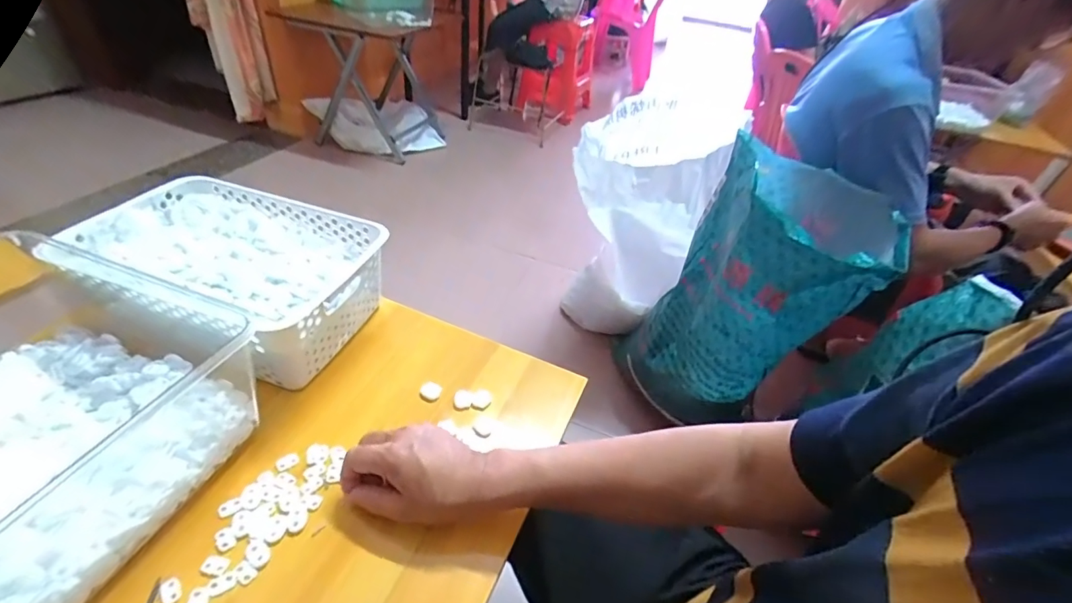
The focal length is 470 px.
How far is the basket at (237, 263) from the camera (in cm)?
56.8
